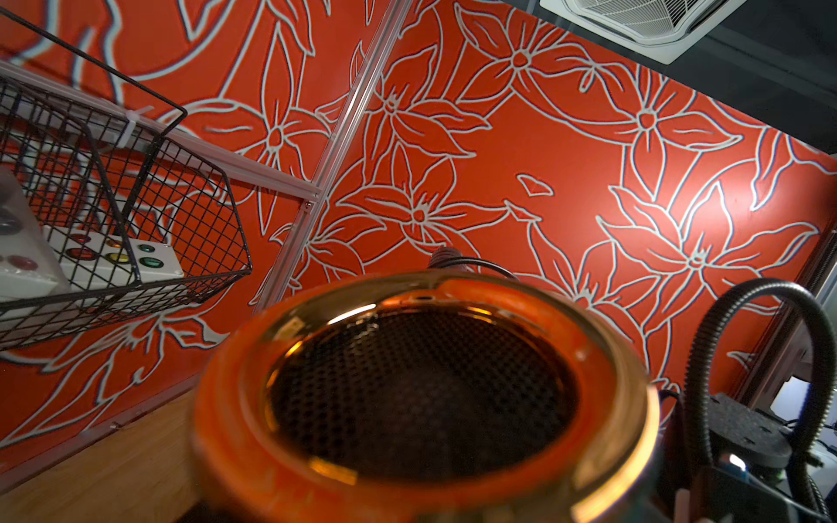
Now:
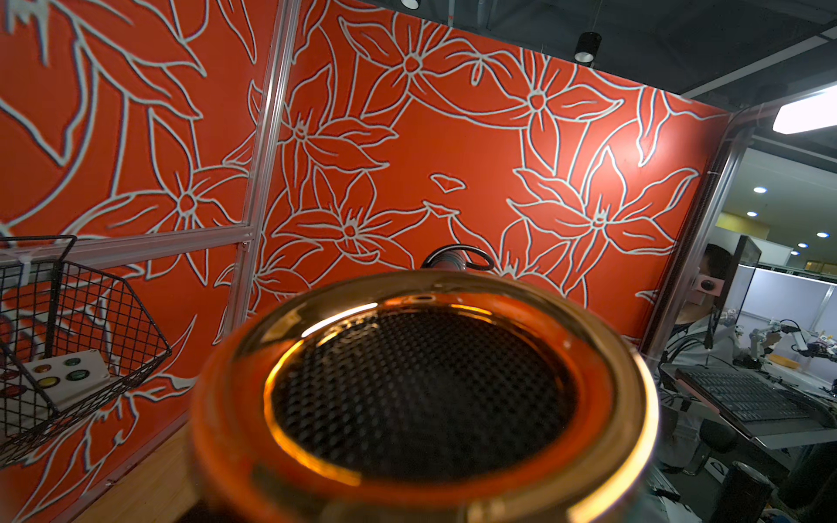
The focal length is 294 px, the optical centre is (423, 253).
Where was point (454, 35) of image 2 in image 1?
[570, 39]
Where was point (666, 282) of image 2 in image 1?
[768, 347]
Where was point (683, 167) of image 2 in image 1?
[801, 221]
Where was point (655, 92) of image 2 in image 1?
[779, 135]
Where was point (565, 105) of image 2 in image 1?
[677, 130]
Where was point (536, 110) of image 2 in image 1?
[644, 129]
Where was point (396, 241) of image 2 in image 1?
[466, 236]
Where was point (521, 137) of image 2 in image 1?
[623, 154]
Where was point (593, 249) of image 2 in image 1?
[685, 291]
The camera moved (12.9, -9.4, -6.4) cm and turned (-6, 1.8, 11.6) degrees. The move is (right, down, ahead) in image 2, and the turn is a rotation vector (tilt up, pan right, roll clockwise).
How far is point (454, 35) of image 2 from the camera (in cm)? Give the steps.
In image 1: (570, 39)
Lens distortion: small, but non-square pixels can throw off triangulation
Depth by eye: about 65.3 cm
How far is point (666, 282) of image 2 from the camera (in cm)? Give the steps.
In image 1: (768, 347)
Lens distortion: small
With the camera's turn undone = (768, 347) rotated by (6, -1.8, -11.6) degrees = (750, 246)
Shift in x = 750 - 666 = 84 px
Pixels from centre = 750 - 423 = 327 px
Depth = (focal length * move right - pixels from centre * move ahead) / shift = (294 * 12.9 - 327 * (-6.4)) / 84 = (3792.6 - (-2092.8)) / 84 = 5885.4 / 84 = 70.1 cm
